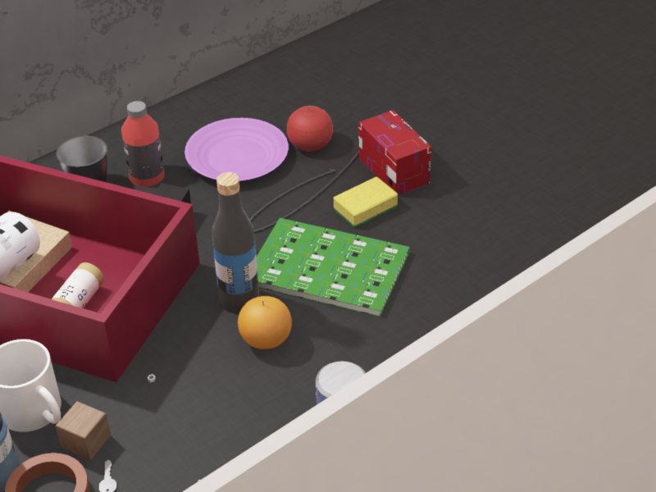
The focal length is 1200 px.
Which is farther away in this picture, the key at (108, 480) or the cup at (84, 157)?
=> The cup.
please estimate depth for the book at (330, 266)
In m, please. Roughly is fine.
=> Approx. 1.8m.
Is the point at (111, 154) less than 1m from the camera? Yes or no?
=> No.
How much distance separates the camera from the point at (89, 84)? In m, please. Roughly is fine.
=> Approx. 2.2m.
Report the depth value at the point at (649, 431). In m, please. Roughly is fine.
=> Approx. 1.9m.
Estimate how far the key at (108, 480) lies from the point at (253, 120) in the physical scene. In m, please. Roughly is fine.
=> Approx. 0.8m.
